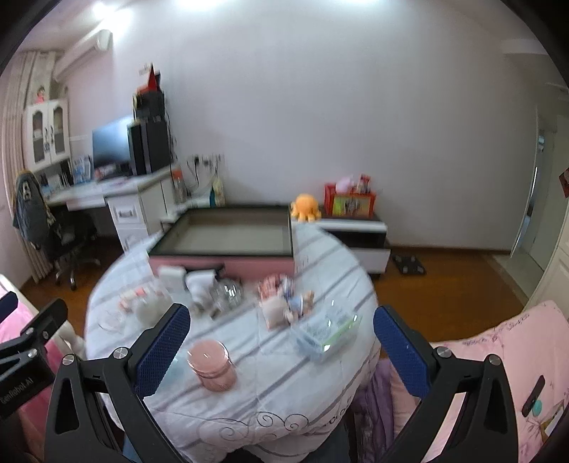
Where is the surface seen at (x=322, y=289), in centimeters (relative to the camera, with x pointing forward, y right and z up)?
(37.0, 7.3, -7.7)

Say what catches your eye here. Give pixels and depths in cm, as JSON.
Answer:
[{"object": "tray", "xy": [221, 262], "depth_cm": 37.0}]

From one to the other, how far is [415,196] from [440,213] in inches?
13.95

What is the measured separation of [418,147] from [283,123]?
1038mm

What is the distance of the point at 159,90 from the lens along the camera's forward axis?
106.5cm

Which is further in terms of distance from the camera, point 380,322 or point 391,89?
point 391,89

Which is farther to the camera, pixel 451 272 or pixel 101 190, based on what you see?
pixel 451 272

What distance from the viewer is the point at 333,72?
1121 millimetres

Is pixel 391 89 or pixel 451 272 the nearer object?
pixel 391 89

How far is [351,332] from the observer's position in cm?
26.3

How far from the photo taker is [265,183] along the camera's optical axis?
5.071 feet

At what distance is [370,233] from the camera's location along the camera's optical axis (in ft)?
4.312

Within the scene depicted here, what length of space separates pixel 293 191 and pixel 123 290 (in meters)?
1.374

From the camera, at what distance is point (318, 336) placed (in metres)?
0.248

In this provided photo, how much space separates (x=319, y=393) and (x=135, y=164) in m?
1.524

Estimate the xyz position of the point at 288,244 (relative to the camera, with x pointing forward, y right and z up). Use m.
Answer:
(0.494, 0.018, 0.000)

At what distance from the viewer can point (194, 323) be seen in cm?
29.9

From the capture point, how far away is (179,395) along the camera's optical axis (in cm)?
19.5
